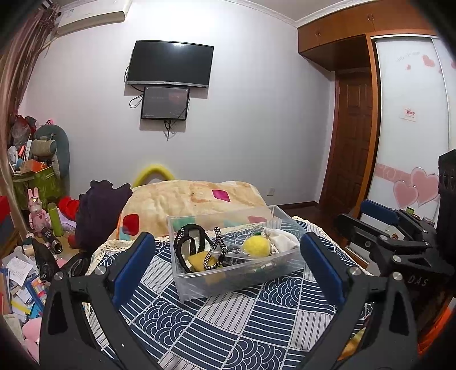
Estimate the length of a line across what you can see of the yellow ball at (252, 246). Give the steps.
Physical span ≈ 4.5 cm
Opposite edges: (242, 246), (270, 246)
Span in the image = 270 - 242 = 28 px
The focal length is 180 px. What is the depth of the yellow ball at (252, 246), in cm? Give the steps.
Distance = focal length * physical span / span in the image = 180 * 4.5 / 28 = 28.9 cm
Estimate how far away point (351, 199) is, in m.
1.763
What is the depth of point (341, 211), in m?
1.903
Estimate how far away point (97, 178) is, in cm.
128.9
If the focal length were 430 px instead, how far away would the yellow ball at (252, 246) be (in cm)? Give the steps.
Distance = focal length * physical span / span in the image = 430 * 4.5 / 28 = 69.1 cm
